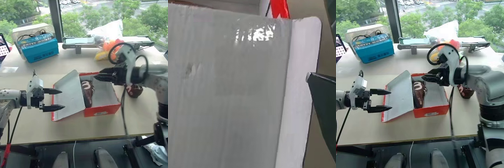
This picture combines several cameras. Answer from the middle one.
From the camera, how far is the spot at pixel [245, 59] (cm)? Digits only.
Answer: 15.1
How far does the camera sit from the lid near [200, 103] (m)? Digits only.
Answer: 0.141
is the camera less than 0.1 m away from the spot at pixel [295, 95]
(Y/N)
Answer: N
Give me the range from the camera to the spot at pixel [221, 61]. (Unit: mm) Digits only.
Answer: 147
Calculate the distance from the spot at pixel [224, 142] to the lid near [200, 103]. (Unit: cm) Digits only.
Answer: 2.8
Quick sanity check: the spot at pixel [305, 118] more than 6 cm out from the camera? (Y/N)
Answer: Y
